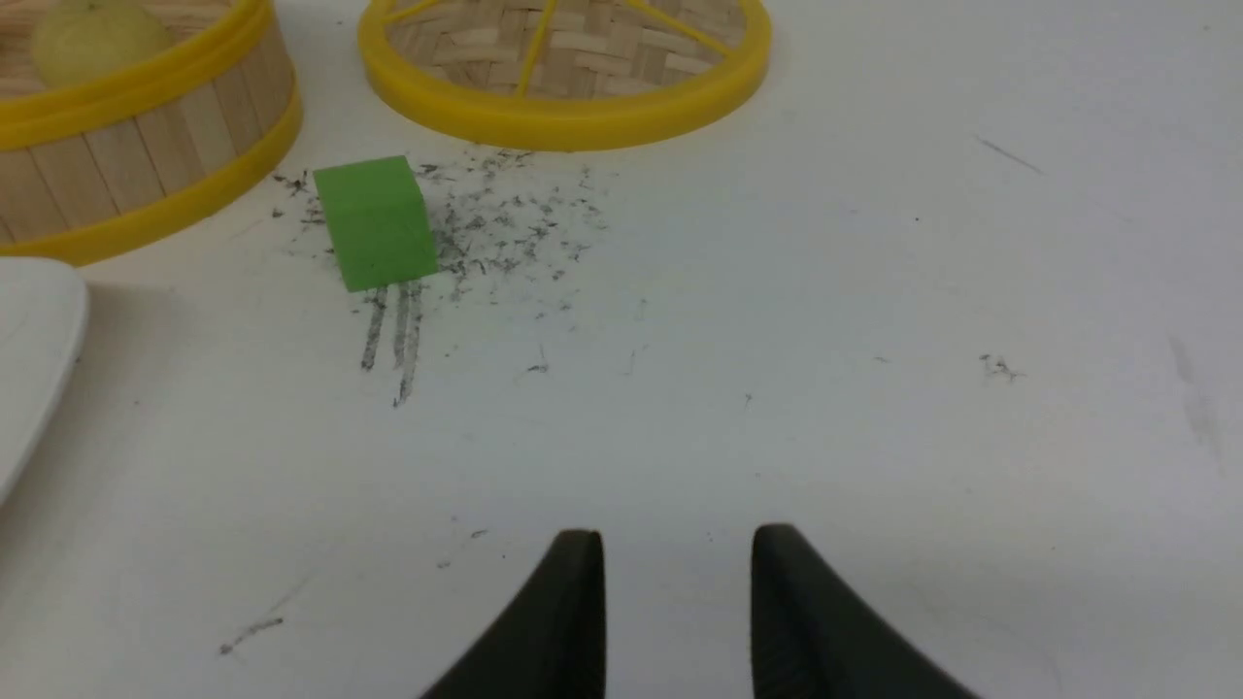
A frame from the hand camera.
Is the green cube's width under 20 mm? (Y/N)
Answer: N
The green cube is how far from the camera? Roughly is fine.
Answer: 307 mm
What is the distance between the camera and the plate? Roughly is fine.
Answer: 280 mm
